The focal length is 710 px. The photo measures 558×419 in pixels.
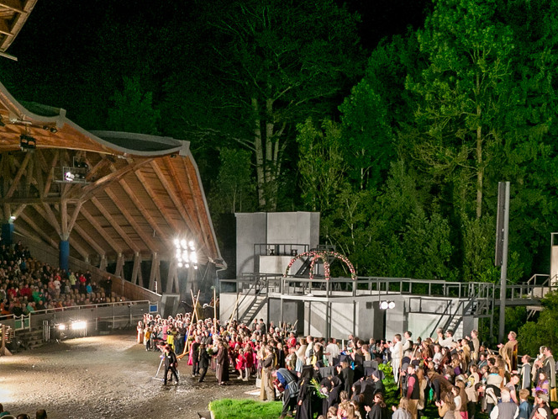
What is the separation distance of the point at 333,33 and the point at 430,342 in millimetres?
21112

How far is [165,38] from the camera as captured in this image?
4063 centimetres

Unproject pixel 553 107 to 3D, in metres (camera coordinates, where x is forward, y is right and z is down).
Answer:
(25.80, 9.77, -3.58)

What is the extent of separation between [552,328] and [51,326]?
1600 centimetres

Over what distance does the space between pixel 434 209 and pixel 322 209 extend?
4837 mm

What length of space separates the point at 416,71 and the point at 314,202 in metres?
6.68

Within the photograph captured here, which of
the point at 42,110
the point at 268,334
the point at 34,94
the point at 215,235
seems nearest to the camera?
the point at 268,334

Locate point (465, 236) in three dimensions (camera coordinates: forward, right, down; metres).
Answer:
(24.02, 6.31, 0.97)

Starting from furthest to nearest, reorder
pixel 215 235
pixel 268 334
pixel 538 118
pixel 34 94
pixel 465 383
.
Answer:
pixel 34 94 > pixel 215 235 > pixel 538 118 > pixel 268 334 > pixel 465 383

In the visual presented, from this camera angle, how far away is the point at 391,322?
20162mm

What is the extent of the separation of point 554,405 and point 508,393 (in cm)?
375

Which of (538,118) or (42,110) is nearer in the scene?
(42,110)

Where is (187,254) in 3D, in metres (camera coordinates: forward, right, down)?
(31.09, -4.04, 2.04)

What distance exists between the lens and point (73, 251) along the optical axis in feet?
106

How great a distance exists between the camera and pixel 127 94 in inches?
1461

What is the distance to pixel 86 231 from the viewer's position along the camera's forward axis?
3163 centimetres

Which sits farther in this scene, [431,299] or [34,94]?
[34,94]

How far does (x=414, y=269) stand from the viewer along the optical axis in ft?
82.2

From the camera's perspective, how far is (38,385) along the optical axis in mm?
15747

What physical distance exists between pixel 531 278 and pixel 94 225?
18.4 meters

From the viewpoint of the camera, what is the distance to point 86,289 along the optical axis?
29.0 m

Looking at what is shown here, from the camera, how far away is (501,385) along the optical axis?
11431mm

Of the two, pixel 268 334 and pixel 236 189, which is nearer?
pixel 268 334
